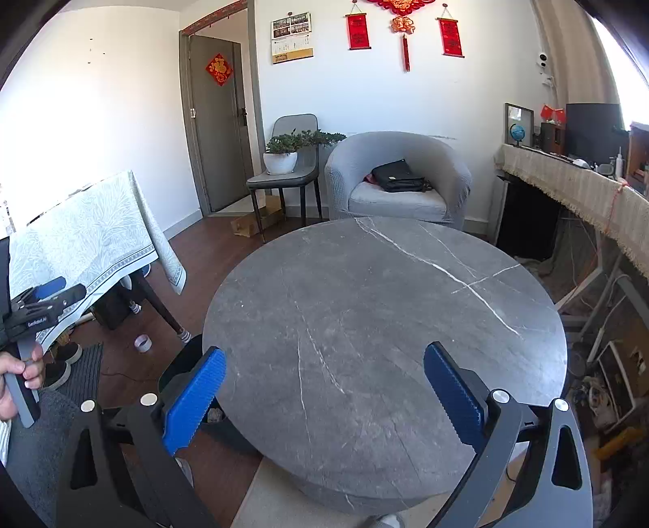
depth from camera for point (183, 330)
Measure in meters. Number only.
0.88

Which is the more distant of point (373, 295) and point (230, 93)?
point (230, 93)

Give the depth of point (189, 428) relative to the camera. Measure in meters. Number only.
0.07

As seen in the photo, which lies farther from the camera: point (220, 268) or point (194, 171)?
point (194, 171)

